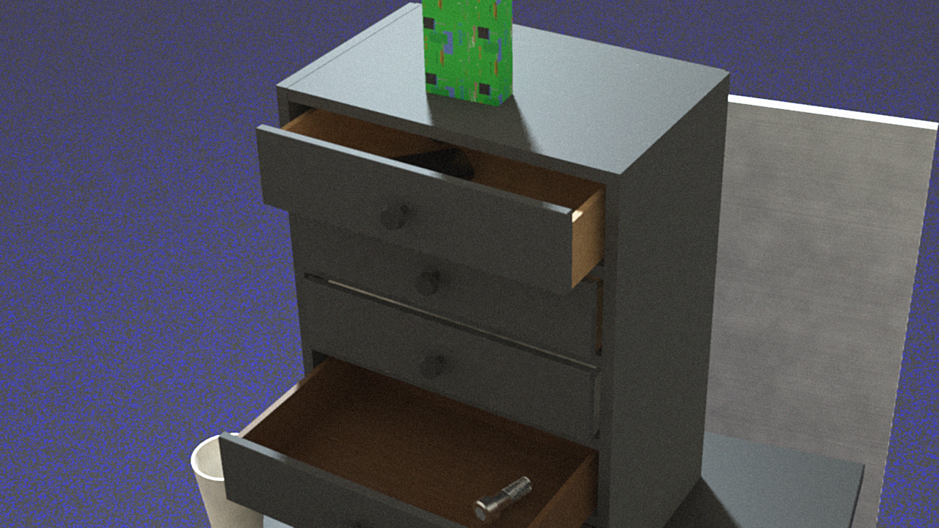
<question>How far back is the surface at (x=282, y=68) relative to the surface at (x=306, y=455), as seen by the camera (metres)? Reply in plain English.</question>
<answer>Something like 3.49 metres.</answer>
<question>For this photo, is the surface at (x=665, y=483) or the surface at (x=183, y=436) closer to the camera? Reply in plain English.</question>
<answer>The surface at (x=665, y=483) is closest.</answer>
<question>Distance of the bolt at pixel (x=499, y=501) from the lens (metres)? Reply in plain English.</question>
<answer>Roughly 1.75 metres.</answer>
